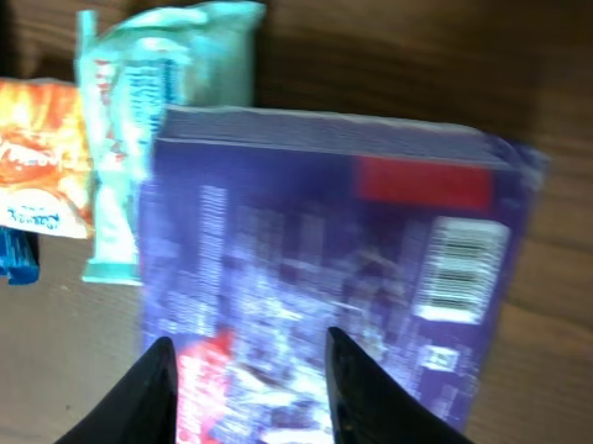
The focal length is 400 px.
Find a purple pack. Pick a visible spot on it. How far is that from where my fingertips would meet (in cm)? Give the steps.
Where the fingertips would meet: pixel (238, 367), depth ≈ 9.5 cm
Purple pack: pixel (332, 220), depth ≈ 11.3 cm
Ahead = object depth - fingertip depth = 11.3 - 9.5 = 1.8 cm
Right of the fingertips ≈ 2.6 cm
Down from the fingertips ≈ -3.5 cm
Distance = sqrt(ahead^2 + right^2 + down^2) = sqrt(1.8^2 + 2.6^2 + (-3.5)^2) = 4.7 cm
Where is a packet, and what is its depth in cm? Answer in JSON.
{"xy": [171, 57], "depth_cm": 14.9}
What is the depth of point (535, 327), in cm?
16.7
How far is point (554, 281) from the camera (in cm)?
16.1
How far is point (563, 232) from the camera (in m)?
0.155
